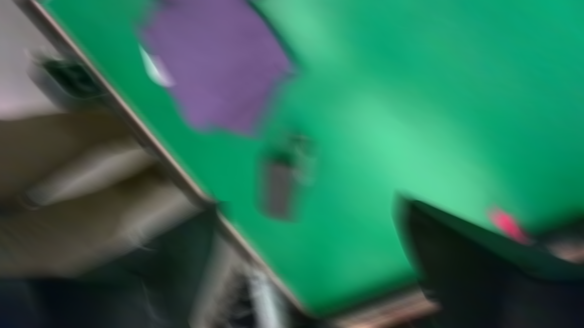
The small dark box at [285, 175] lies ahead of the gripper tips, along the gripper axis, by 0.135 meters.
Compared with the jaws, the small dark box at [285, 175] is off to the left.
